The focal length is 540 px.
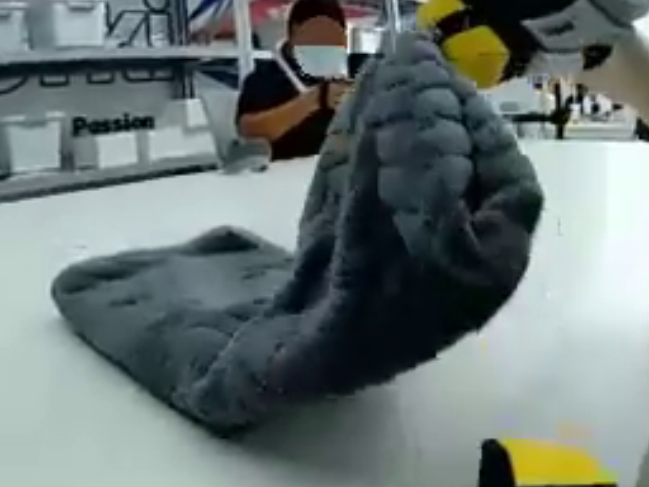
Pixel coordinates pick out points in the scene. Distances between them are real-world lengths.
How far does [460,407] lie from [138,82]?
353.6 centimetres

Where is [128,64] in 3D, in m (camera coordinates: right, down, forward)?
(-1.284, -1.192, 3.252)

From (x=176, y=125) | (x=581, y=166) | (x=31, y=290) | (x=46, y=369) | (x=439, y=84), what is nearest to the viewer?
(x=439, y=84)

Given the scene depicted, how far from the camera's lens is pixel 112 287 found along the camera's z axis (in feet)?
1.151

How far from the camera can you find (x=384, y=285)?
0.188m

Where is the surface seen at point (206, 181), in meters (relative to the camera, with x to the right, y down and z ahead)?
(-0.278, -0.147, 1.242)

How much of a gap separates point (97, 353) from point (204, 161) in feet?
8.691

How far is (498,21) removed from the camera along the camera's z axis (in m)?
0.252

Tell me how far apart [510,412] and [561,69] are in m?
0.176

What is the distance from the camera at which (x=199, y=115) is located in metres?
2.960

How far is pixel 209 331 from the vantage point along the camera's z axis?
27.9 cm

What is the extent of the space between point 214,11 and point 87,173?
1.971m

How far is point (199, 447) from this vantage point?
8.98 inches

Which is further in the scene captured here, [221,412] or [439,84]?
[221,412]

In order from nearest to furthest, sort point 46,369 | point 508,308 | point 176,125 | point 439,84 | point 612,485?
1. point 612,485
2. point 439,84
3. point 46,369
4. point 508,308
5. point 176,125

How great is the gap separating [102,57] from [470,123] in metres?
2.513

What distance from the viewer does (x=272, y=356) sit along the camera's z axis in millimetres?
224

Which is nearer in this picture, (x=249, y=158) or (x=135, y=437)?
(x=135, y=437)

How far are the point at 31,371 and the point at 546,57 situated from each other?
0.347 metres

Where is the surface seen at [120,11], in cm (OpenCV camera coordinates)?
(-133.9, -157.2, 318.7)

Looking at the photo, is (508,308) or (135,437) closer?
(135,437)

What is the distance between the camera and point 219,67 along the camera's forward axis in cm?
363.9

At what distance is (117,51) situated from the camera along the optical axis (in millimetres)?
2364
